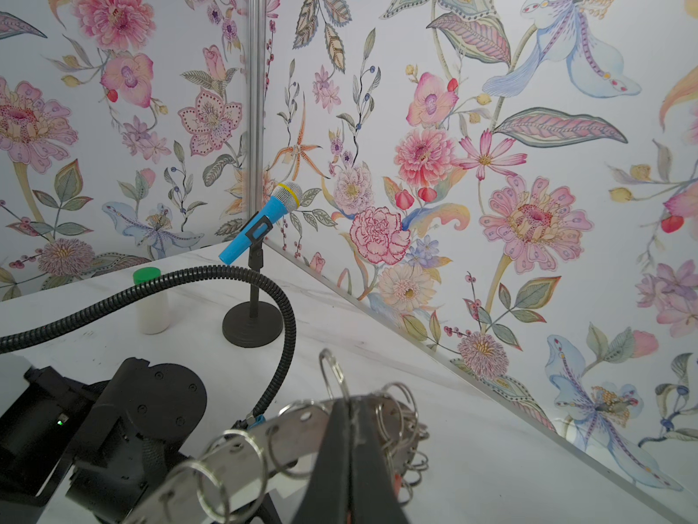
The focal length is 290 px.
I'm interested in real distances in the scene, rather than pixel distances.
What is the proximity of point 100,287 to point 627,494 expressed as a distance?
97.0cm

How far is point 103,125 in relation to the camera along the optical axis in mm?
595

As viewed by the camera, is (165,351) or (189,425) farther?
(165,351)

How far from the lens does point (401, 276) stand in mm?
665

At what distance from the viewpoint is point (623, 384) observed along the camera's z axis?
45.9 cm

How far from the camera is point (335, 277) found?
793 millimetres

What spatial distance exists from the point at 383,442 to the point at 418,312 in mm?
565

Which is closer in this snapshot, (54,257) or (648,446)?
(648,446)

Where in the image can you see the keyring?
(247,436)

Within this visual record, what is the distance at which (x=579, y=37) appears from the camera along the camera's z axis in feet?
1.243

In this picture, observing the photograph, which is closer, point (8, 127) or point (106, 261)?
point (8, 127)

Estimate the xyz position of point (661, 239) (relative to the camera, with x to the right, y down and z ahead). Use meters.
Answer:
(0.411, -0.029, 0.386)

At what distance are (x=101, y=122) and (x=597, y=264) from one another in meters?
0.935

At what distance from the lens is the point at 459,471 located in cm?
42.2

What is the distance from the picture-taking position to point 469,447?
454mm

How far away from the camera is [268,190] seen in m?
0.890

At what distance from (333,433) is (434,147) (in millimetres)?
551

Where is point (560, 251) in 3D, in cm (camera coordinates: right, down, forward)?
(33.4, -1.6, 46.3)
